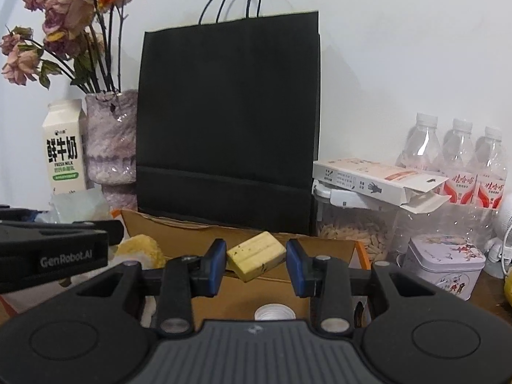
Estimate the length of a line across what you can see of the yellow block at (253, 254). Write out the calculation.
Actual span ≈ 2.2 cm
Edge pixels: (246, 239), (263, 274)
Span in pixels = √((263 - 246)² + (274 - 239)²) = 39 px
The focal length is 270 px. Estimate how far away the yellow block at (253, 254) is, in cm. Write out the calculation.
Distance = focal length × actual span / span in pixels = 270 × 2.2 / 39 = 15.2 cm
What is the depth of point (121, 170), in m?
0.385
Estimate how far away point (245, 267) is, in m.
0.137
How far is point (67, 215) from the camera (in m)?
0.146
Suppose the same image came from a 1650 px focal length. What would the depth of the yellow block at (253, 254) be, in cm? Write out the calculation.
Distance = focal length × actual span / span in pixels = 1650 × 2.2 / 39 = 93.1 cm
